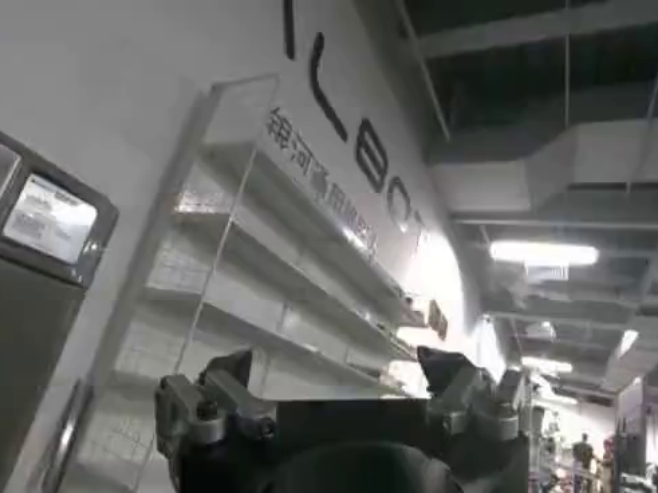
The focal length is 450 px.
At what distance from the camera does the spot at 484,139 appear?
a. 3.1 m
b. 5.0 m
b. 5.0 m
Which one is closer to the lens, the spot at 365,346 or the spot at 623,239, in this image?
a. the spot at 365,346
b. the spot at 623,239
a. the spot at 365,346
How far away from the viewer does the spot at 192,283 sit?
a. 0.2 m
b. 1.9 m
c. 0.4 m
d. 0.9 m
b. 1.9 m
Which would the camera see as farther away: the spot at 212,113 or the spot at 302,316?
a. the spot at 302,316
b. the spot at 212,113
a. the spot at 302,316
